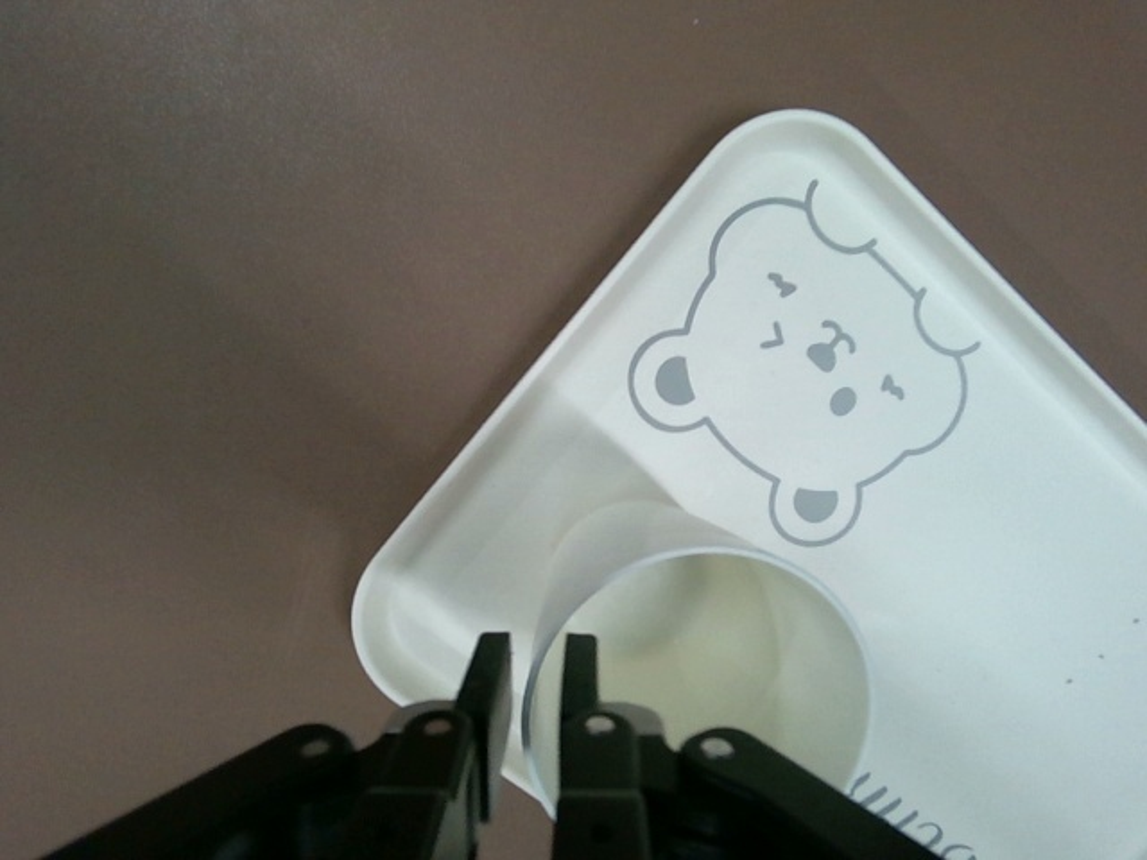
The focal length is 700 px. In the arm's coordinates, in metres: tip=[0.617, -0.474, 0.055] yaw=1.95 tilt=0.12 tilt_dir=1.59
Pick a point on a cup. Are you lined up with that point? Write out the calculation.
Cup: pixel (719, 635)
Going straight down, the gripper lands at: (535, 700)
Gap right in the picture ≈ 0.058 m
Gap up in the picture ≈ -0.005 m, after correcting for the viewing angle (in raw pixels, the point is above the landing spot)
Picture right, in the arm's axes = (cos(yaw), sin(yaw)) = (cos(1.95), sin(1.95)) = (-0.370, 0.929)
Picture up, in the arm's axes = (-sin(yaw), cos(yaw)) = (-0.929, -0.370)
Move = gap right · picture right + gap up · picture up = 0.058 · (-0.370, 0.929) + (-0.005) · (-0.929, -0.370) = (-0.017, 0.056) m
New position = tip + move = (0.617, -0.474) + (-0.017, 0.056) = (0.600, -0.418) m
Length of the move = √((-0.017)² + 0.056²) = 0.059 m
Lined up (within 0.02 m)? 0.059 ≥ 0.02, so no
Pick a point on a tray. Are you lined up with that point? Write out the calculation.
Tray: pixel (945, 466)
Going straight down, the gripper lands at: (535, 700)
Gap right in the picture ≈ 0.141 m
Gap up in the picture ≈ 0.041 m
Picture right, in the arm's axes = (cos(yaw), sin(yaw)) = (cos(1.95), sin(1.95)) = (-0.370, 0.929)
Picture up, in the arm's axes = (-sin(yaw), cos(yaw)) = (-0.929, -0.370)
Move = gap right · picture right + gap up · picture up = 0.141 · (-0.370, 0.929) + 0.041 · (-0.929, -0.370) = (-0.090, 0.116) m
New position = tip + move = (0.617, -0.474) + (-0.090, 0.116) = (0.527, -0.358) m
Length of the move = √((-0.090)² + 0.116²) = 0.147 m
Lined up (within 0.02 m)? 0.147 ≥ 0.02, so no
